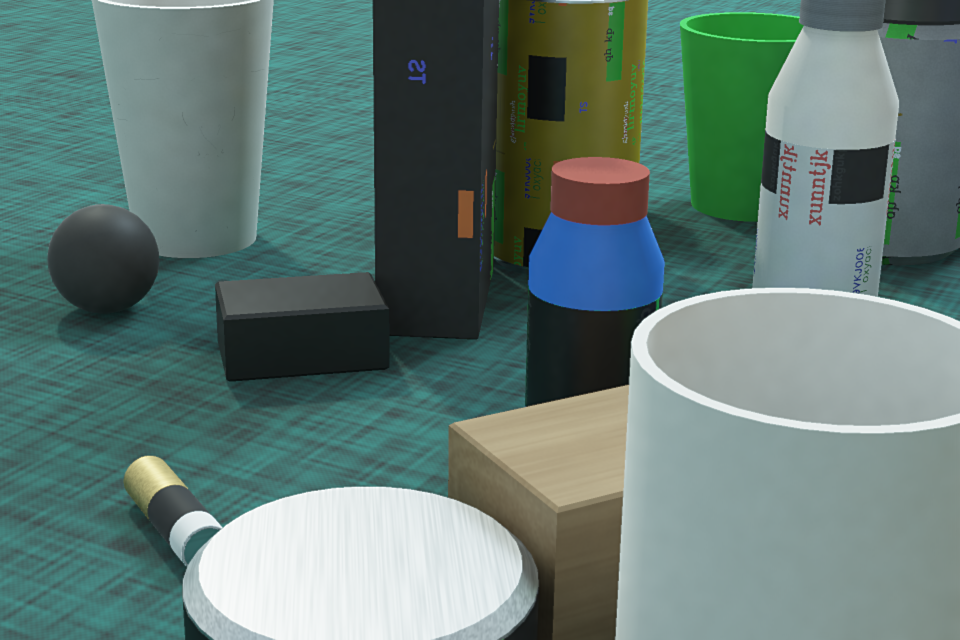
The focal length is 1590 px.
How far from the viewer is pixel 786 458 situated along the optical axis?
29.4 cm

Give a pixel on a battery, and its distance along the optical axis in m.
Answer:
[170, 506], 0.450 m

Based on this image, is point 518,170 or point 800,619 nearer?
point 800,619

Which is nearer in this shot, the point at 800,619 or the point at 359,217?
the point at 800,619

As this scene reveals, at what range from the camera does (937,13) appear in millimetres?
654

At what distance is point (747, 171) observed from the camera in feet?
2.432

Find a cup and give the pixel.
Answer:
(730,104)

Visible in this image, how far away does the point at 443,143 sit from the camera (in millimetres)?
580

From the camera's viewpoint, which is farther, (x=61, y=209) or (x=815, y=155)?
(x=61, y=209)

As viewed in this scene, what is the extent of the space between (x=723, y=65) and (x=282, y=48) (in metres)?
0.470

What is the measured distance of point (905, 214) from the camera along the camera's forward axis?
2.238 ft

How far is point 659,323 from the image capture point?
34.2 cm

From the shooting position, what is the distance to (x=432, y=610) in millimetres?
359

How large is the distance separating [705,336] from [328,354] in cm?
23.8

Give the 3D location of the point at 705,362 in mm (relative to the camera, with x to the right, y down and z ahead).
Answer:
(51, 10, 359)

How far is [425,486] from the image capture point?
493mm

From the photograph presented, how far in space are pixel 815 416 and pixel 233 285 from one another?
0.277m

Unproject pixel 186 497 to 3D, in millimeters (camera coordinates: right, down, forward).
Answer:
(-84, 51, 453)

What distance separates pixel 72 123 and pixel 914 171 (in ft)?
1.577
